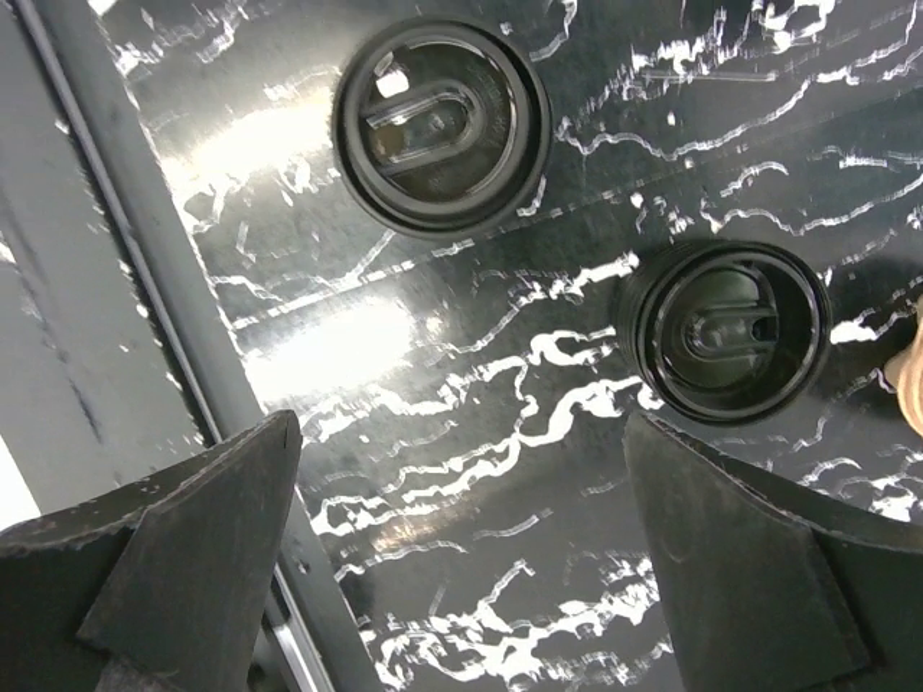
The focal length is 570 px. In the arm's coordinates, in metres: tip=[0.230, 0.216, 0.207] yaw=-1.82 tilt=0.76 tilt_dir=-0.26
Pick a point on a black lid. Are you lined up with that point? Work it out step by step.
Black lid: at (440, 114)
Spot straight below the gripper: (463, 349)
Gap right in the image ≈ -0.007 m
Gap up in the image ≈ 0.104 m
Image right, in the arm's axes = (cos(yaw), sin(yaw)) = (cos(-1.82), sin(-1.82)) = (-0.247, -0.969)
Image up, in the arm's axes = (-sin(yaw), cos(yaw)) = (0.969, -0.247)
Move = gap right × image right + gap up × image up = -0.007 × (-0.247, -0.969) + 0.104 × (0.969, -0.247) = (0.103, -0.019) m
Target = tip + move = (0.230, 0.216) + (0.103, -0.019) = (0.333, 0.197) m
Length of the move = √(0.103² + (-0.019)²) = 0.105 m
Lined up (within 0.02 m)? 0.105 ≥ 0.02, so no
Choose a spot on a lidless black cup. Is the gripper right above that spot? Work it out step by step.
Lidless black cup: at (723, 320)
Spot straight below the gripper: (463, 349)
Gap right in the image ≈ 0.130 m
Gap up in the image ≈ 0.019 m
Image right, in the arm's axes = (cos(yaw), sin(yaw)) = (cos(-1.82), sin(-1.82)) = (-0.247, -0.969)
Image up, in the arm's axes = (-sin(yaw), cos(yaw)) = (0.969, -0.247)
Move = gap right × image right + gap up × image up = 0.130 × (-0.247, -0.969) + 0.019 × (0.969, -0.247) = (-0.014, -0.131) m
Target = tip + move = (0.230, 0.216) + (-0.014, -0.131) = (0.216, 0.085) m
Length of the move = √((-0.014)² + (-0.131)²) = 0.132 m
Lined up (within 0.02 m)? 0.132 ≥ 0.02, so no
